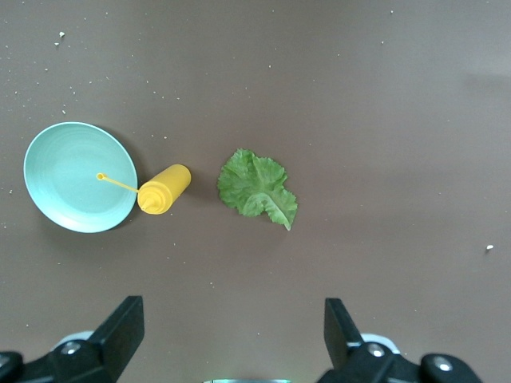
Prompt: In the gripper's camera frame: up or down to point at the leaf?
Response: Up.

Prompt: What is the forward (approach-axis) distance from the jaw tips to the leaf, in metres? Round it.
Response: Around 0.40 metres.

